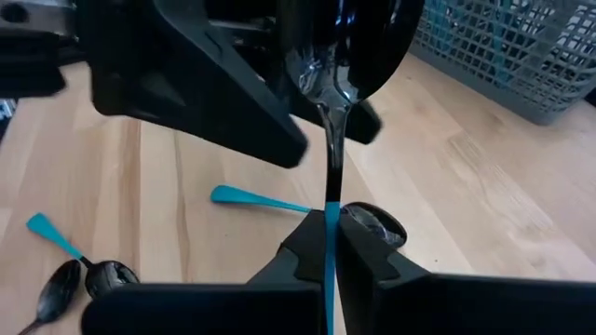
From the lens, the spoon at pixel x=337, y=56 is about 88 mm away.
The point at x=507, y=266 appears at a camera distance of 253 mm.
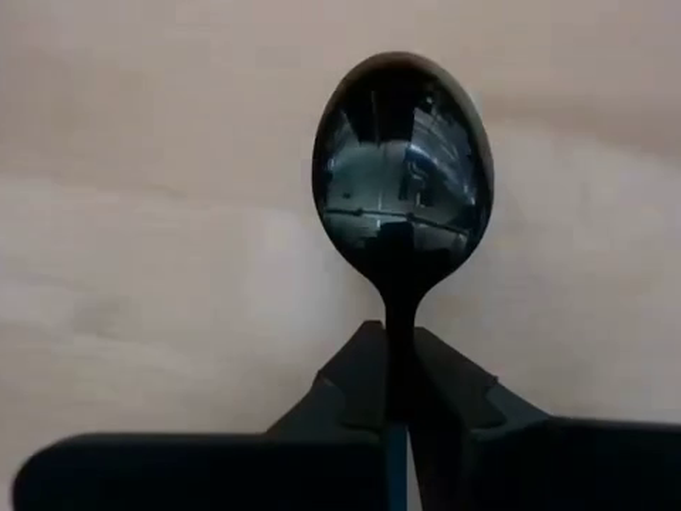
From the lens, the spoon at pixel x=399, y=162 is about 94 mm away.
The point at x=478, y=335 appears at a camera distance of 131 mm.
